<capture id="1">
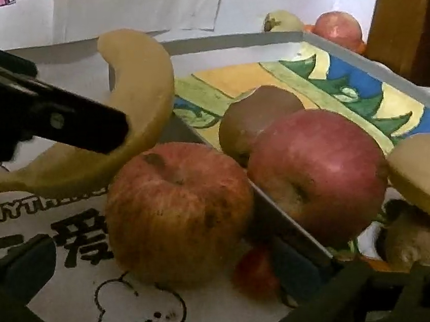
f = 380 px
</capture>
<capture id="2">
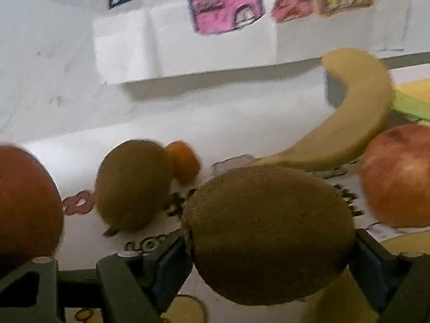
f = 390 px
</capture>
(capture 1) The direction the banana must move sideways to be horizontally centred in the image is right.
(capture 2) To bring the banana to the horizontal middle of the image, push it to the left.
